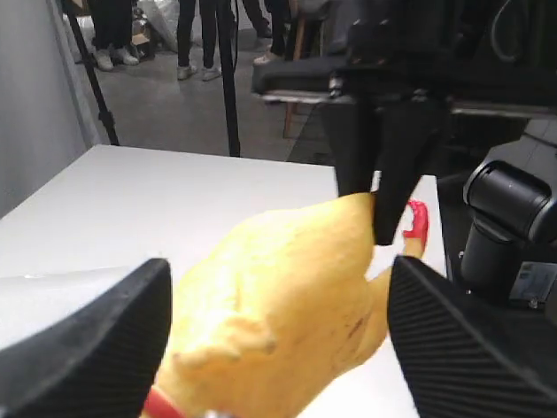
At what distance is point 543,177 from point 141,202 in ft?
1.91

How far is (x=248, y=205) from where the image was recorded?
2.396 feet

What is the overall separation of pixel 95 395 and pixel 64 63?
1088mm

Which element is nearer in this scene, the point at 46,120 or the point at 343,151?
the point at 343,151

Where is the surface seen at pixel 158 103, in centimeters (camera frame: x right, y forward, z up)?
(-80.4, 291.4, 71.2)

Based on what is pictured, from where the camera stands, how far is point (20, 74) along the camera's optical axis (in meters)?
0.87

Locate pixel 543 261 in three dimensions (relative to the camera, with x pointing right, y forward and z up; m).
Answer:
(0.306, 0.514, -0.060)

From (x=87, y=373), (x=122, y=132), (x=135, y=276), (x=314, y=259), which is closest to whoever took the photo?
(x=87, y=373)

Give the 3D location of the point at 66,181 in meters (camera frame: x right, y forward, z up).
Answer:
(-0.385, 0.798, 0.050)

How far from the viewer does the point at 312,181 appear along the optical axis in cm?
78.8

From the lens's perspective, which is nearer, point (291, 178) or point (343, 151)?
point (343, 151)

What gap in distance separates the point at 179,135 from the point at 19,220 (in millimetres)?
1882

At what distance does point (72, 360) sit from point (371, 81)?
6.34 inches

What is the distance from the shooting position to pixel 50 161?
966 mm

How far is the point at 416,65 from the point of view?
18.0 cm

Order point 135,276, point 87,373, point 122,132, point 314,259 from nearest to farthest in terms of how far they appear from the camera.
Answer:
1. point 87,373
2. point 135,276
3. point 314,259
4. point 122,132

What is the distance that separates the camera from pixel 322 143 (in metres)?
2.52

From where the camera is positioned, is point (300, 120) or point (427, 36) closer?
point (427, 36)

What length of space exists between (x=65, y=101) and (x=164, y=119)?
5.680 feet

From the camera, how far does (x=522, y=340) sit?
3.02 inches

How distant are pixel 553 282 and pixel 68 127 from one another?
0.99 metres

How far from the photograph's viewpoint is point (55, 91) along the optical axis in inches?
38.15

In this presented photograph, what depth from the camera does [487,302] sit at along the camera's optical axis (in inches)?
21.90
